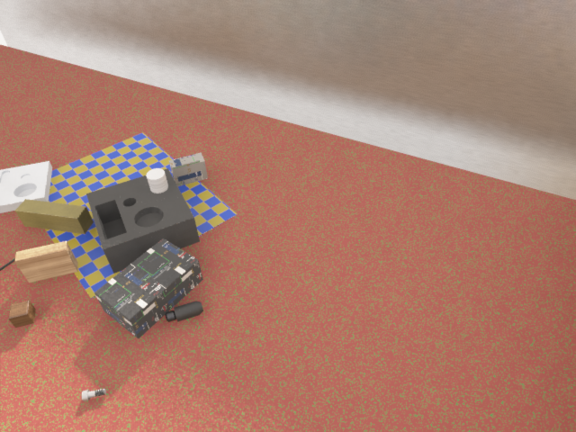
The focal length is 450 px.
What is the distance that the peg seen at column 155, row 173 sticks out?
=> ~3.0 centimeters.
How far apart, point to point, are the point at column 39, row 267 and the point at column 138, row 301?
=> ~19.5 centimeters.
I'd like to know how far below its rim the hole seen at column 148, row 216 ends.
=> ~1.4 centimeters.
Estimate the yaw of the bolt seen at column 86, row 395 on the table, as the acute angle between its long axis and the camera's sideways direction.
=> ~12 degrees.
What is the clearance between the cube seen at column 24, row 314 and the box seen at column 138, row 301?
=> ~9.9 centimeters.
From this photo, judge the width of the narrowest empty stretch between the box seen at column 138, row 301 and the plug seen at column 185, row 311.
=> ~0.7 centimeters.
